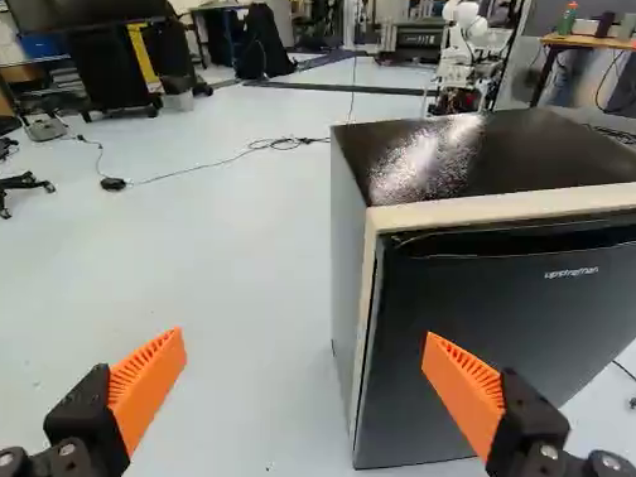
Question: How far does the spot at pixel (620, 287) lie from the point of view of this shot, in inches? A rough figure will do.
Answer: 16

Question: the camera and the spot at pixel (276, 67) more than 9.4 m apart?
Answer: No

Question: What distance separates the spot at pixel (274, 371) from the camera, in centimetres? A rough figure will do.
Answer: 100

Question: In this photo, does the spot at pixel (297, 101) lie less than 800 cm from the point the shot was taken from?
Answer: Yes

